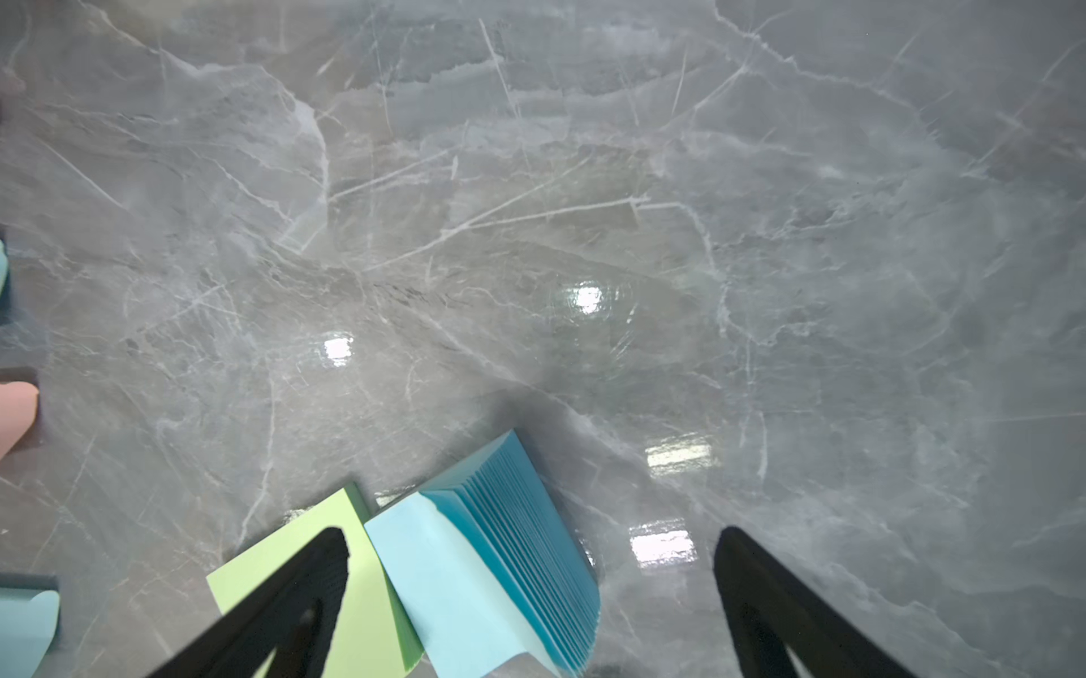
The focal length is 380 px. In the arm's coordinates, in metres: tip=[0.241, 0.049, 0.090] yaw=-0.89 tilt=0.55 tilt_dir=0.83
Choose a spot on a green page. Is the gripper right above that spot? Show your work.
Green page: at (375, 641)
Where the gripper would land: (549, 462)
Offset right in the picture ≈ -0.074 m
Offset up in the picture ≈ -0.069 m
Picture right, in the arm's axes = (cos(yaw), sin(yaw)) = (cos(-0.89), sin(-0.89)) = (0.629, -0.777)
Picture up, in the arm's axes = (-sin(yaw), cos(yaw)) = (0.777, 0.629)
Move = offset right × picture right + offset up × picture up = -0.074 × (0.629, -0.777) + (-0.069) × (0.777, 0.629) = (-0.100, 0.014) m
Target = tip + move = (0.241, 0.049) + (-0.100, 0.014) = (0.141, 0.063) m
Length of the move = √((-0.100)² + 0.014²) = 0.101 m
Lined up (within 0.02 m)? 0.101 ≥ 0.02, so no
